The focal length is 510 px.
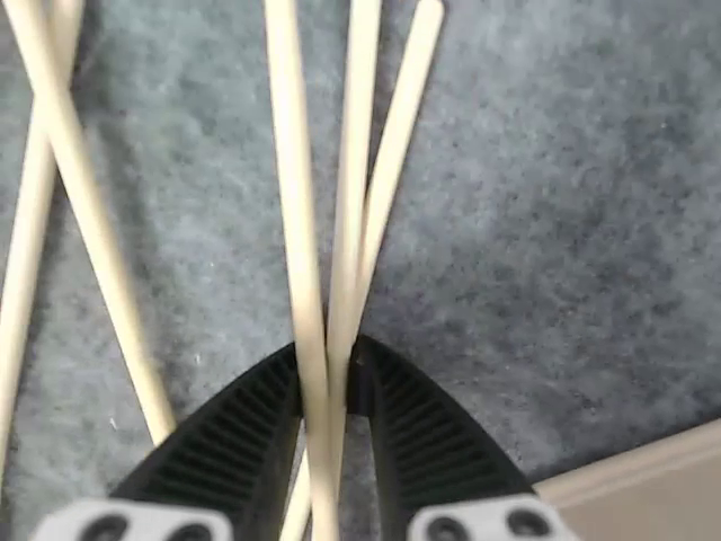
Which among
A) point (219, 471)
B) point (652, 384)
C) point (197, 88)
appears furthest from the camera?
point (652, 384)

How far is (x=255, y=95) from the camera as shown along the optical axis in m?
0.110

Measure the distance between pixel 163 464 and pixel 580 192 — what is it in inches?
4.09

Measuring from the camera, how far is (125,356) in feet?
0.381

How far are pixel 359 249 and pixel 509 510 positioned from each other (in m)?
0.062

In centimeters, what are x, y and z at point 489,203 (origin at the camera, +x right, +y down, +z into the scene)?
(2.7, -1.6, 11.9)

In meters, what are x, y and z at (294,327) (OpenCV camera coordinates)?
(-0.017, 0.012, 0.111)

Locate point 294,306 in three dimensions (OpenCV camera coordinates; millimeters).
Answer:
(-17, 8, 110)

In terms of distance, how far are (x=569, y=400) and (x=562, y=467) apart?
0.019 meters

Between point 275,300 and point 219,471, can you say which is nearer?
point 219,471

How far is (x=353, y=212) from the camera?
11.3cm

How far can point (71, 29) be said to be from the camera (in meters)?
0.102

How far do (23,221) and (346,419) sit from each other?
0.085 m

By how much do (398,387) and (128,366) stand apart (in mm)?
62

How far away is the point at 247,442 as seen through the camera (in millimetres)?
92

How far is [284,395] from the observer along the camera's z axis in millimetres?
106

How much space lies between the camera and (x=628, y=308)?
0.126 m

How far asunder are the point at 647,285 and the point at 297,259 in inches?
3.36

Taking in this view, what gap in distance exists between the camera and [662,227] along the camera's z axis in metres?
0.123

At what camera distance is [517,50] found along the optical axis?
113 millimetres

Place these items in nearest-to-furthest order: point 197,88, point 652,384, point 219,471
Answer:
point 219,471 → point 197,88 → point 652,384

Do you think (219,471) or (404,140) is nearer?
(219,471)

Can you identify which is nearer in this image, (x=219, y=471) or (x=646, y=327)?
(x=219, y=471)
